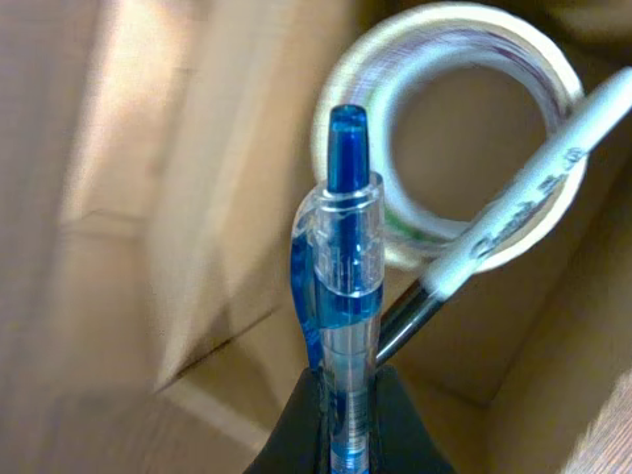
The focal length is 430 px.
<question>Are the camera and the spot at <116, 299> separated by more than 690 millimetres?</question>
<answer>no</answer>
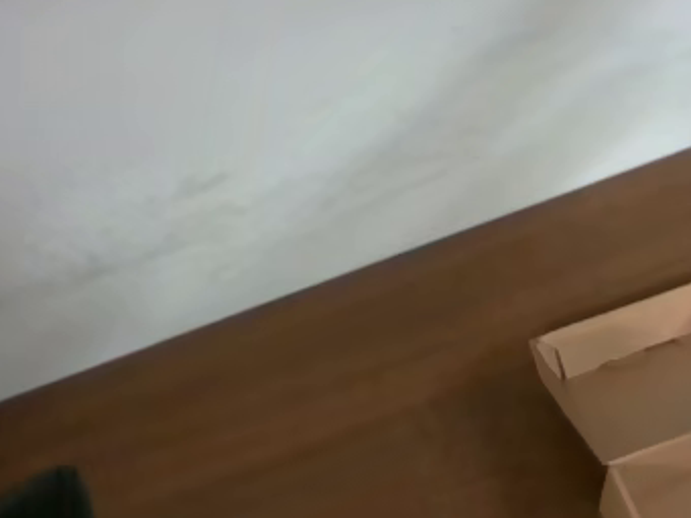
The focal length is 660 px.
<question>Are the camera and the spot at <198, 161> separated by more than 400 millimetres?</question>
<answer>yes</answer>
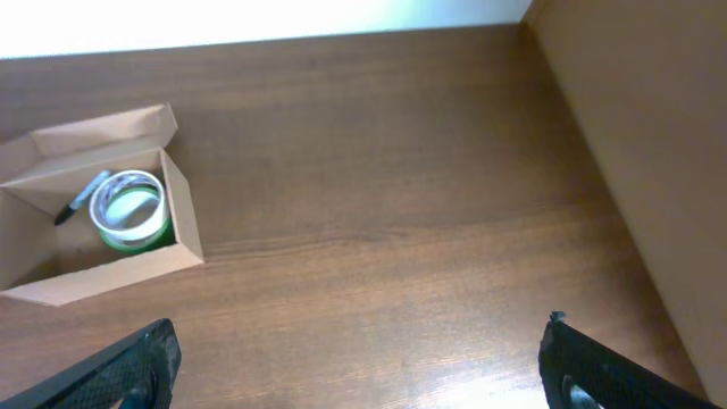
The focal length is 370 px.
<question>Are the camera and the spot at <548, 64> separated by more than 1900 millimetres?</question>
<answer>no</answer>
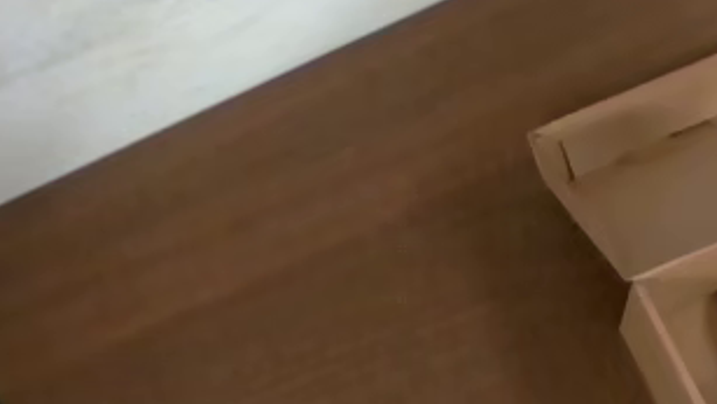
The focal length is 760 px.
<question>Are the camera and the spot at <15, 115> separated by more than 690 millimetres?</question>
<answer>no</answer>
